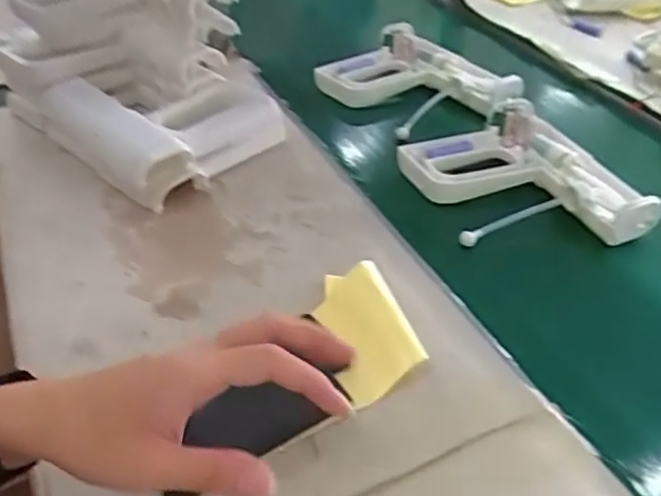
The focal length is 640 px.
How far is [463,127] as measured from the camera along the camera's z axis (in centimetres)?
75.5

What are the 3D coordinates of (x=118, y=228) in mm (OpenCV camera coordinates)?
(-205, -19, 619)

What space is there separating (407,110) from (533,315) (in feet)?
1.120

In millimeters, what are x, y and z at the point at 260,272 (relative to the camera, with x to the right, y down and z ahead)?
(-63, 23, 577)

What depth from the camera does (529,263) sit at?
25.02 inches

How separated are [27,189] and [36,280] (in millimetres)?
146

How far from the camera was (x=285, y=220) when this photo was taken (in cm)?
60.9

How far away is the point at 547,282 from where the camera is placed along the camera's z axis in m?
0.636

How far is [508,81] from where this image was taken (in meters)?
0.827

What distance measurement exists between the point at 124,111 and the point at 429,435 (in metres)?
0.445

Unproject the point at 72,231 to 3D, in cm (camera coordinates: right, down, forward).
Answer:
(-24.3, -1.5, 60.3)

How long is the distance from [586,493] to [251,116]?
1.597 ft

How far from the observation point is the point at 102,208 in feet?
2.093

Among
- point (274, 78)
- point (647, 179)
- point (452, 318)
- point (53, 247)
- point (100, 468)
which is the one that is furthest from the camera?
point (274, 78)

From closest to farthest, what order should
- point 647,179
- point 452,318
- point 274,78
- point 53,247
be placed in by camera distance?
point 452,318
point 53,247
point 647,179
point 274,78

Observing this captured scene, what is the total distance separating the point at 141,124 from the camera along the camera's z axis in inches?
25.34

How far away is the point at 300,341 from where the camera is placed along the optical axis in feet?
1.125

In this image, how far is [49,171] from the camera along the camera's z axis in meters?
0.675

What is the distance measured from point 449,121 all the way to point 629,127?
241 mm

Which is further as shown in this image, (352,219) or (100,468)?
(352,219)

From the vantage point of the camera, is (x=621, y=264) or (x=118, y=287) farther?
(x=621, y=264)

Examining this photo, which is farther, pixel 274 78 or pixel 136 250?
pixel 274 78

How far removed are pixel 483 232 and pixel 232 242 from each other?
0.795 feet
